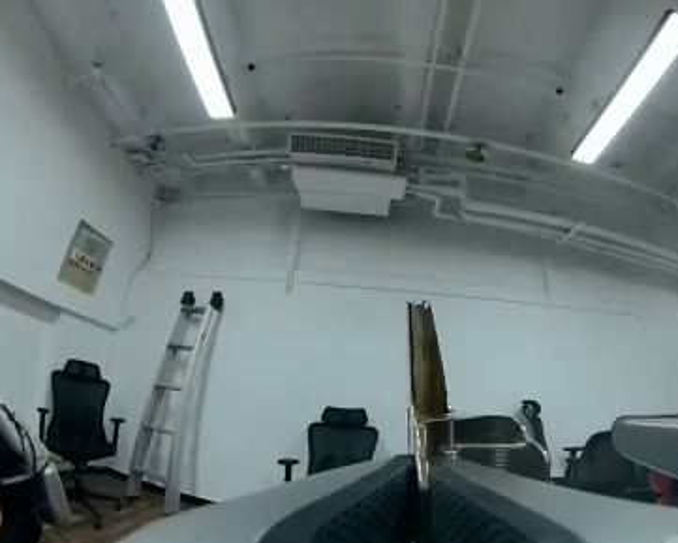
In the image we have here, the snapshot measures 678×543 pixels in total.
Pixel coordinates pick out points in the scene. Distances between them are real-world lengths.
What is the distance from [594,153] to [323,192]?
6442 millimetres

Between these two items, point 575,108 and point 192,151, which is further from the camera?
point 192,151

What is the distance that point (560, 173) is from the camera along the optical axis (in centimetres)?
695.9

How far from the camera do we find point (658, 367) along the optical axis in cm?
520.4

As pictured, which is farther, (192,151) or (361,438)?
(192,151)

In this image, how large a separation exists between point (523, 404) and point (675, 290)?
9035 millimetres

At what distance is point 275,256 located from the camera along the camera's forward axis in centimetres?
864.4

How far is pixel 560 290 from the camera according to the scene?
22.931 ft

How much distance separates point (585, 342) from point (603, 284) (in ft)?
8.078

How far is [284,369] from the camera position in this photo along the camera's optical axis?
7099 millimetres

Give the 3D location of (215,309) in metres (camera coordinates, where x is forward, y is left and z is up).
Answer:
(7.789, 3.384, -0.920)

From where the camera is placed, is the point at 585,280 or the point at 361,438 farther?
the point at 585,280

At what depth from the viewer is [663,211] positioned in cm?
599.5

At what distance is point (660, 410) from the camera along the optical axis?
453.8 centimetres

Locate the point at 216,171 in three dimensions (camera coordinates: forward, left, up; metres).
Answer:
(9.483, 4.006, 3.270)

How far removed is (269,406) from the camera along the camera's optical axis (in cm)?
672.5

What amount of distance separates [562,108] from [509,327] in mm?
6168
